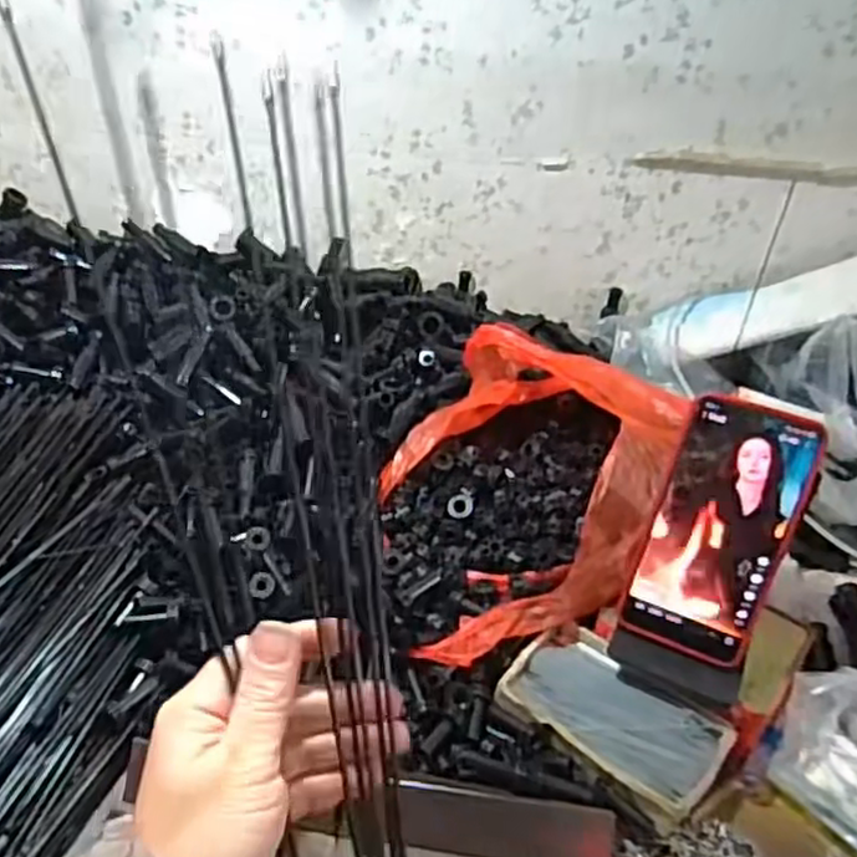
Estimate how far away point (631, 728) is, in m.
0.53
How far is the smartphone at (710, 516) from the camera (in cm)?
52.6
